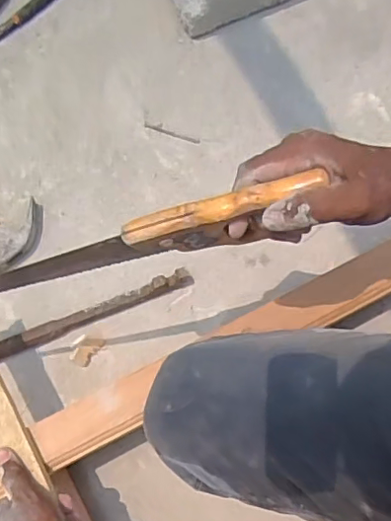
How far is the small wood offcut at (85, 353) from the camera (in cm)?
69.3
